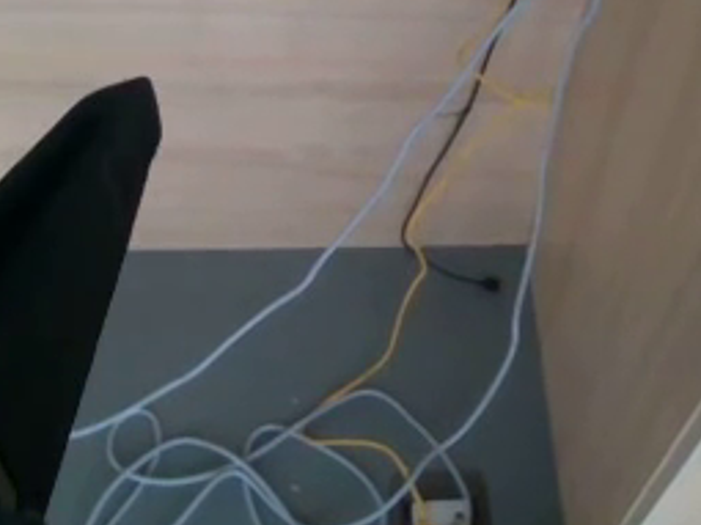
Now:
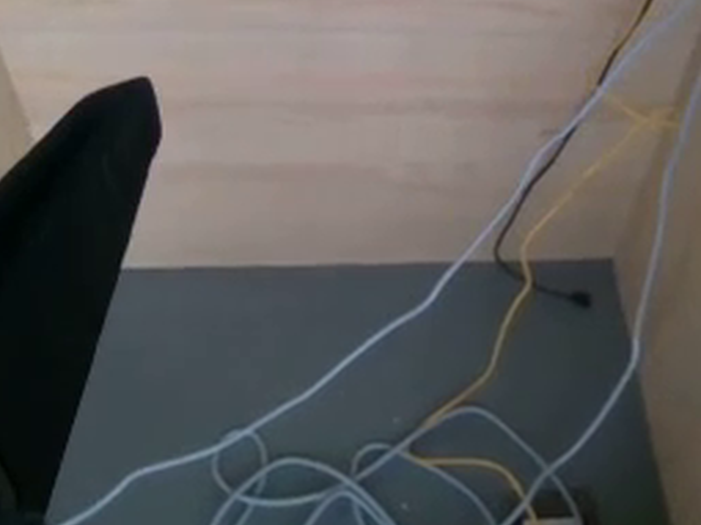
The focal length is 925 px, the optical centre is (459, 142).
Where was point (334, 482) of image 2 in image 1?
[225, 462]
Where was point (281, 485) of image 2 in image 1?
[173, 464]
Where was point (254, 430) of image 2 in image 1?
[144, 407]
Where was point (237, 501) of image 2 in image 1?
[128, 480]
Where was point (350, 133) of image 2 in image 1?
[242, 113]
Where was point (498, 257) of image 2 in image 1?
[405, 241]
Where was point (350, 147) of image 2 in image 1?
[244, 127]
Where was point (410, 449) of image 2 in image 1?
[305, 430]
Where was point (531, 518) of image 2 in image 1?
[417, 499]
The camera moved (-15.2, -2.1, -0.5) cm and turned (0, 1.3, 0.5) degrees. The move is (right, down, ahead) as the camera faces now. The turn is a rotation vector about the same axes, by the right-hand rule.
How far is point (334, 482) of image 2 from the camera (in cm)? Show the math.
Same point in image 1: (225, 462)
Lens distortion: small
Without the rotation = (225, 462) rotated by (0, -1.3, -0.5) degrees = (205, 466)
Parallax in x = 205 - 334 = -129 px
Pixels from centre = 205 - 459 = -254 px
Depth = (focal length * move right - pixels from centre * move ahead) / parallax = (925 * (-15.2) - (-254) * (-0.5)) / (-129) = (-14060 - 127) / (-129) = -14187 / (-129) = 110.0 cm
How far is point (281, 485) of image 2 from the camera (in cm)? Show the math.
Same point in image 1: (173, 464)
Lens distortion: small
Without the rotation = (173, 464) rotated by (0, -1.3, -0.5) degrees = (153, 469)
Parallax in x = 153 - 281 = -128 px
Pixels from centre = 153 - 459 = -306 px
Depth = (focal length * move right - pixels from centre * move ahead) / parallax = (925 * (-15.2) - (-306) * (-0.5)) / (-128) = (-14060 - 153) / (-128) = -14213 / (-128) = 111.0 cm
